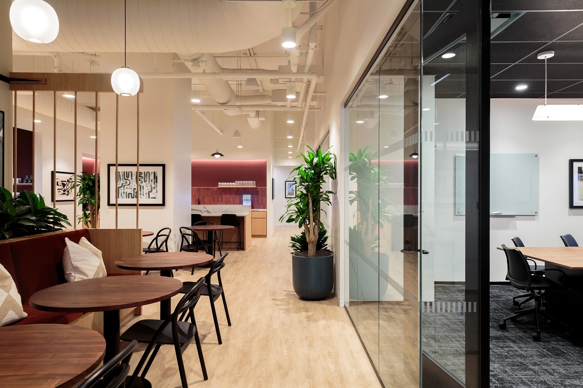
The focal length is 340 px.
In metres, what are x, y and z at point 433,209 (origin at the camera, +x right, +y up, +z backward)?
(0.69, -0.07, -1.66)

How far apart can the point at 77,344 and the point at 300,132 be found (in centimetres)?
1247

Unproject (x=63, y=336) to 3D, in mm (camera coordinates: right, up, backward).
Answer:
(-1006, -629, -1514)

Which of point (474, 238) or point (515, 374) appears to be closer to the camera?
point (474, 238)

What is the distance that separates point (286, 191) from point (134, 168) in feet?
31.6

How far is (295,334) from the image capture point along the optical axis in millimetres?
3459

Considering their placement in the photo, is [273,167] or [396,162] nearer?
[396,162]

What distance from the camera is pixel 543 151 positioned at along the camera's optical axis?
5598 millimetres

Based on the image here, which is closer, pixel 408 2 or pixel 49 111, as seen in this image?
pixel 408 2

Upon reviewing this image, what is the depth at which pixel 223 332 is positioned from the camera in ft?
11.3

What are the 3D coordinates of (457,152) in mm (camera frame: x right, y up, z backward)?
(716, 179, -1473)

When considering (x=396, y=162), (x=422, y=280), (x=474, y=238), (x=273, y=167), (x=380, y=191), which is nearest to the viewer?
(x=474, y=238)

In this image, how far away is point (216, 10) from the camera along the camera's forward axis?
3.70 metres

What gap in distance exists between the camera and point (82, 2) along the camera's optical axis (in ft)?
12.3

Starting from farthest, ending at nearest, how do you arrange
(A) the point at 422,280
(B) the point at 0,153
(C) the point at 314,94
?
(C) the point at 314,94 → (B) the point at 0,153 → (A) the point at 422,280

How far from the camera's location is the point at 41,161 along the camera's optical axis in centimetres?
871

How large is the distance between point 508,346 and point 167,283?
3.17 metres

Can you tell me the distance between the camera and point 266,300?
460cm

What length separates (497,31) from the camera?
329 cm

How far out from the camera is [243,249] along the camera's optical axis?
8.88m

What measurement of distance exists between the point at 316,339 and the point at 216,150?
9391mm

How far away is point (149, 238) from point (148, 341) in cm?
472

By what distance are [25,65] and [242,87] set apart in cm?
497
